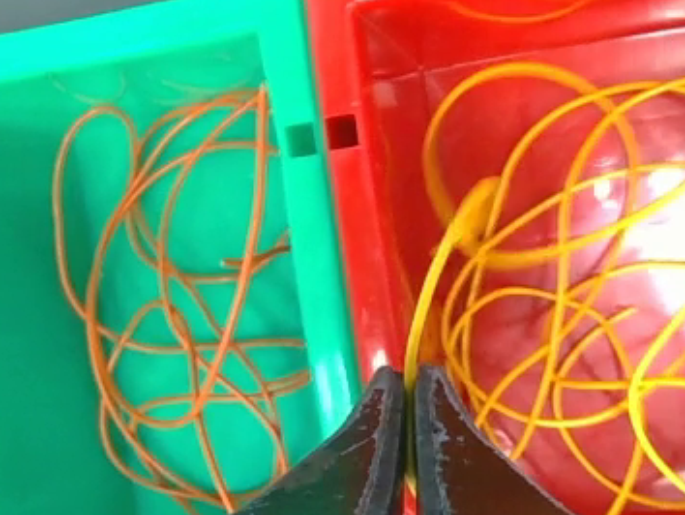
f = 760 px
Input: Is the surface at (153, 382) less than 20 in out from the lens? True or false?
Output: true
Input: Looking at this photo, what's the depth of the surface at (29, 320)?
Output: The surface at (29, 320) sits about 234 mm away.
